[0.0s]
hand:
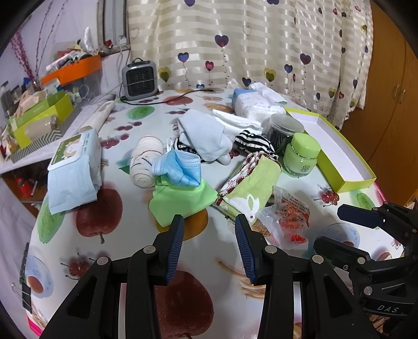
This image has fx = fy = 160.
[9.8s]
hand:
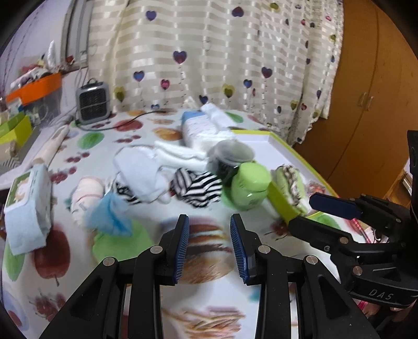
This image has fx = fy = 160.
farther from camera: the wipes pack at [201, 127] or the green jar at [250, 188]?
wipes pack
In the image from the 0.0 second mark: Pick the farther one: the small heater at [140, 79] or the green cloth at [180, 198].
small heater
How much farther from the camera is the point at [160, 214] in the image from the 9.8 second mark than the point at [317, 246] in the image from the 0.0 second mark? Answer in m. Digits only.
0.11
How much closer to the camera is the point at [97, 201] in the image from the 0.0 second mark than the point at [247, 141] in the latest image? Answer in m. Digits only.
0.24
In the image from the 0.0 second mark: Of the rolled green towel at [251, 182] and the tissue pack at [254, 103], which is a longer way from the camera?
tissue pack
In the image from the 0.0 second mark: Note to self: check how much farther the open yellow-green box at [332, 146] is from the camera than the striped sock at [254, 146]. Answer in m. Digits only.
0.09
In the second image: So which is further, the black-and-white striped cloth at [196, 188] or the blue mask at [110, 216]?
black-and-white striped cloth
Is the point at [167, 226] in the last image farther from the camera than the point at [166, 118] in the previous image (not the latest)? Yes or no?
No.
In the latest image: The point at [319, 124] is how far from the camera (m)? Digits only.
0.88
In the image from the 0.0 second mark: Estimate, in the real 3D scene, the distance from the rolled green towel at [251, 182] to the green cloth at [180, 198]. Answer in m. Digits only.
0.09
